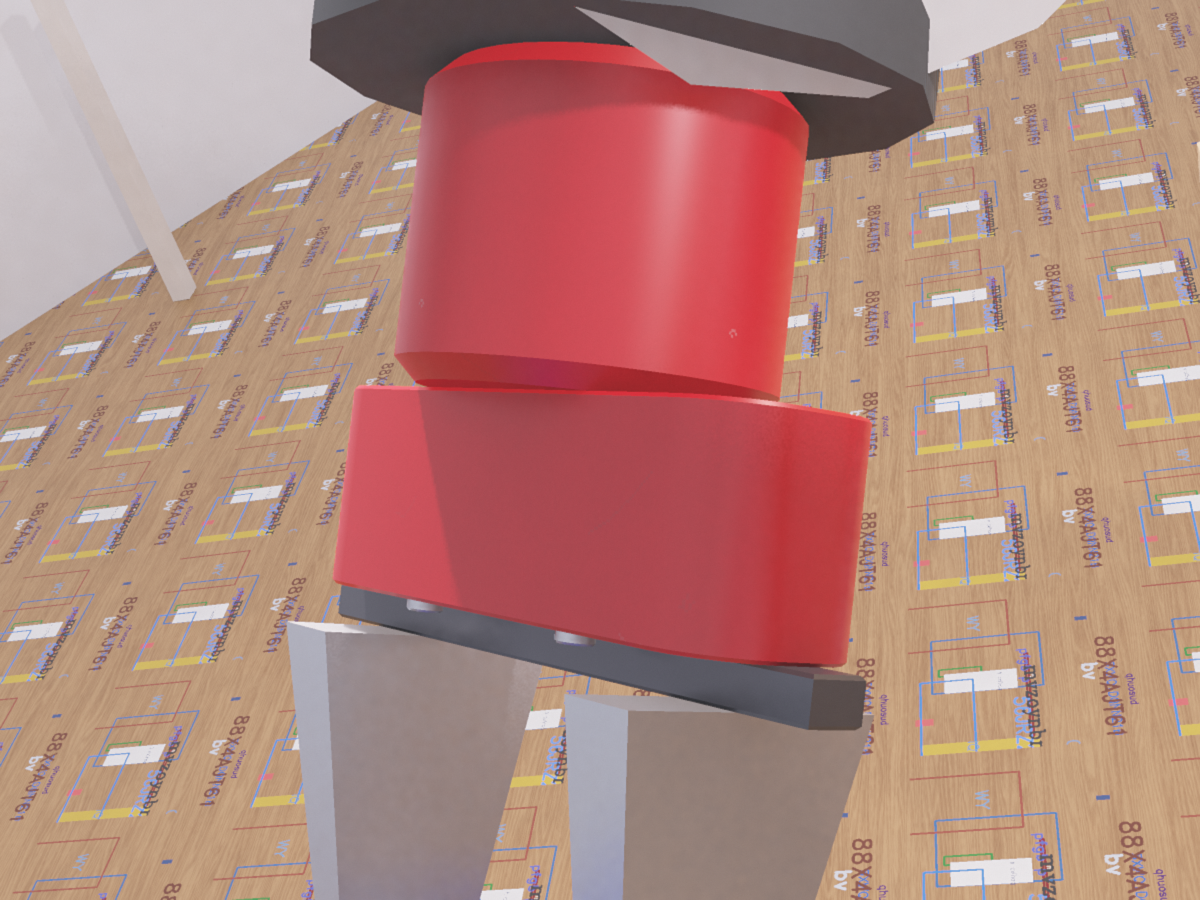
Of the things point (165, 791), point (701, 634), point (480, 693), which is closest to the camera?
point (701, 634)

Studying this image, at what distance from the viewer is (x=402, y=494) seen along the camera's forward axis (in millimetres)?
232

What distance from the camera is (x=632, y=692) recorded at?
2.081 meters

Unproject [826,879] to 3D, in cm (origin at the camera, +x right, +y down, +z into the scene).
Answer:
(23.7, 44.9, 177.9)

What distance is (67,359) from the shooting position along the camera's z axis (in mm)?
3209

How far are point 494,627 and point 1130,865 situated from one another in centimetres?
161.2

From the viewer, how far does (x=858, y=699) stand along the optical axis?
0.608 feet

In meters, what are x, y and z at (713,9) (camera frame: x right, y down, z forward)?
(0.012, -0.048, 0.186)

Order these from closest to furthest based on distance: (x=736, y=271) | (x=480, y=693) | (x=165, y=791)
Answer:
(x=736, y=271) < (x=480, y=693) < (x=165, y=791)

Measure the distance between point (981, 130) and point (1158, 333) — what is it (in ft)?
2.414

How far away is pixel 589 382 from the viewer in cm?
20.2

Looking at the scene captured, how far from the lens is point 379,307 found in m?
3.050

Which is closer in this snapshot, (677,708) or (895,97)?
(677,708)

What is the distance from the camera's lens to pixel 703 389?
20.5 cm

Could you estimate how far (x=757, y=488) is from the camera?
0.608ft

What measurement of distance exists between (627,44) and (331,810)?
0.112 m

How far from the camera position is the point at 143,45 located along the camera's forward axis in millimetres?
3407

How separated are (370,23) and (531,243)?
3.4cm

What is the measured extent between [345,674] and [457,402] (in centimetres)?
4.3

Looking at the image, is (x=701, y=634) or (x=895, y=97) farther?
(x=895, y=97)

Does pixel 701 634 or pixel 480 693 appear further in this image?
pixel 480 693

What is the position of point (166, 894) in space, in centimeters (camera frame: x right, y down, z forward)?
(-51.3, 52.6, 201.3)

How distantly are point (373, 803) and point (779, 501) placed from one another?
8.7 cm
